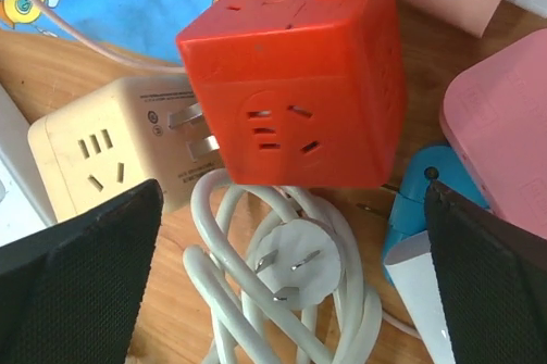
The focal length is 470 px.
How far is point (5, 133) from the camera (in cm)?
24.9
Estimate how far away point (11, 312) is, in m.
0.07
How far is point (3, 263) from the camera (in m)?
0.08
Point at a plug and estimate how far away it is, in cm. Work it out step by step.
Position in the image: (297, 251)
Edges: (275, 227), (326, 297)
Size in the image = √((326 − 275)² + (297 − 227)²) = 87 px
Physical size ≈ 3.2 cm
Depth = focal length × physical size / size in the image = 470 × 3.2 / 87 = 17.3 cm
